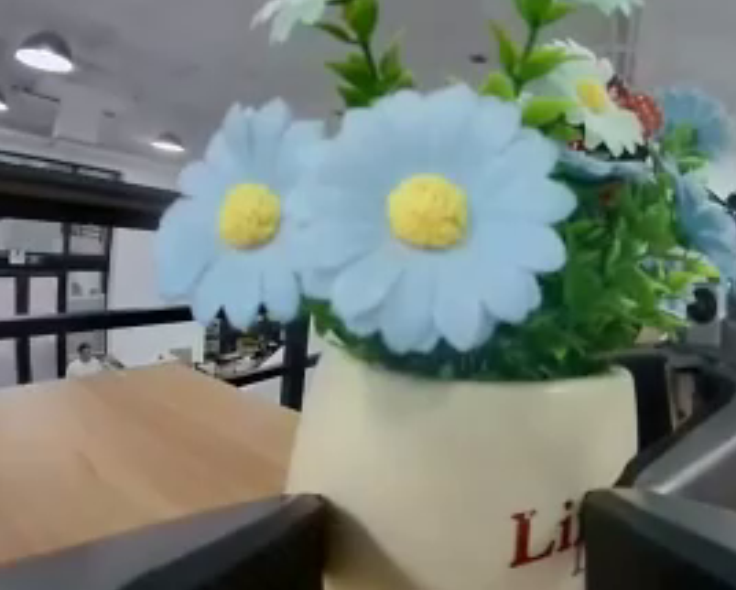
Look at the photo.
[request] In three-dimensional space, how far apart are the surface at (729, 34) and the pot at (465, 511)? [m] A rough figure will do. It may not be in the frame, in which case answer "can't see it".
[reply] 4.49 meters
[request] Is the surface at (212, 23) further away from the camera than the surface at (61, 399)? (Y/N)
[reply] Y
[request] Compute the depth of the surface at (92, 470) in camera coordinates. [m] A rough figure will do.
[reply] 0.32 meters
